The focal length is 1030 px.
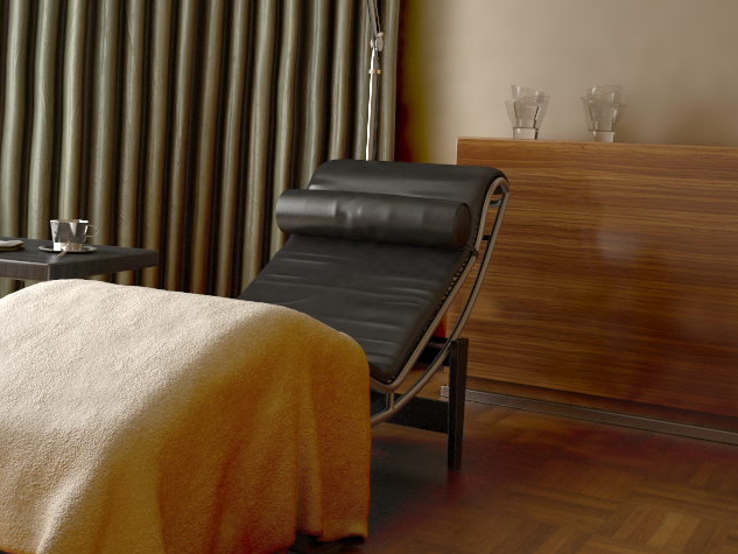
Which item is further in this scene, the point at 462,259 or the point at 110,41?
the point at 110,41

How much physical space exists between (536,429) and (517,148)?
91cm

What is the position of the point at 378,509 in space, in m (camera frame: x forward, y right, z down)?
(2.43, 0.02, 0.53)

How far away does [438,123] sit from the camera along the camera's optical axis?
4.00m

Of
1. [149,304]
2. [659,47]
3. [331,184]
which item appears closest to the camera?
[149,304]

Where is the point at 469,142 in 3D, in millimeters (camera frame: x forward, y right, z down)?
(3483, 342, -456)

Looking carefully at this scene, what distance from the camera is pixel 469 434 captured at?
3.13 metres

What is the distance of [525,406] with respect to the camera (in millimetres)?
3479

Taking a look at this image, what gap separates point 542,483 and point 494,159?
3.89 ft

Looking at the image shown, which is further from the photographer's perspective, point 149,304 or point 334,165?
point 334,165

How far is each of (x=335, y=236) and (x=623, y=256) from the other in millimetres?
974

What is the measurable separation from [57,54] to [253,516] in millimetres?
2196

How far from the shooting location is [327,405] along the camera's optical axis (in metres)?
2.10

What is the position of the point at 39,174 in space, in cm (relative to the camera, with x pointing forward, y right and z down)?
(348, -112, -35)

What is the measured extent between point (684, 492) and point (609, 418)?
677 millimetres

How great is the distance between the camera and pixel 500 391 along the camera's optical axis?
3534mm

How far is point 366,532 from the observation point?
2.18m

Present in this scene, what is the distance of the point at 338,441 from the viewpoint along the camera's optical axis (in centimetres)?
215

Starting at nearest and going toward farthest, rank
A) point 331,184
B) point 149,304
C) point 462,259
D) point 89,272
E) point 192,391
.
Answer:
point 192,391, point 149,304, point 89,272, point 462,259, point 331,184

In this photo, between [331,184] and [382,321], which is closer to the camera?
[382,321]

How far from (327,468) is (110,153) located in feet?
5.98

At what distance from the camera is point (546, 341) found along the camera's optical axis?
11.2 feet

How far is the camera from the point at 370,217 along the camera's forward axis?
282 cm
